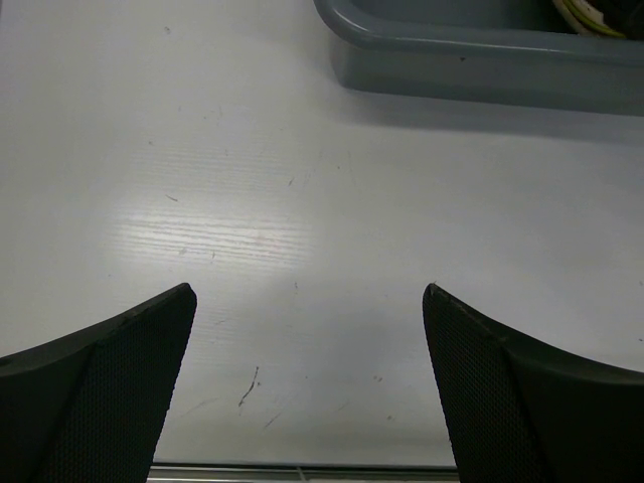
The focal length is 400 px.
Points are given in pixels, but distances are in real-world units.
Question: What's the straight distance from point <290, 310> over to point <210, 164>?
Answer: 16.0 centimeters

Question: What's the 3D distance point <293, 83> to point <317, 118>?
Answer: 4.3 centimeters

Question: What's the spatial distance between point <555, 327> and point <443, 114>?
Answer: 25.1 centimeters

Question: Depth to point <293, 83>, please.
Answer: 39.5 centimeters

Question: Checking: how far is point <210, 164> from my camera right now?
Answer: 38.1 centimeters

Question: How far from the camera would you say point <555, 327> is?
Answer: 40.8 centimeters

